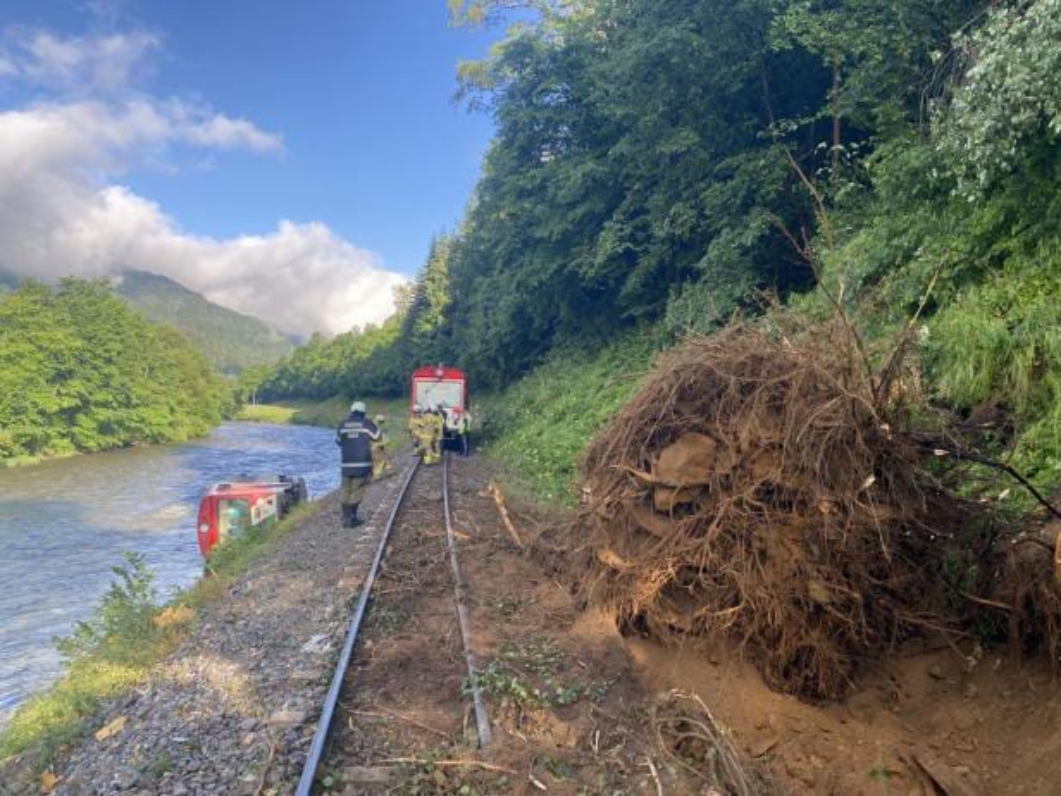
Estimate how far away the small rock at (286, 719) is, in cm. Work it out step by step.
Edge pixels: (267, 718), (305, 718)
Actual span ≈ 27.4 cm
Span in pixels = 305 - 267 = 38 px
Focal length ≈ 680 px
Distance from the camera = focal length · actual span / span in pixels = 680 · 27.4 / 38 = 490.3 cm
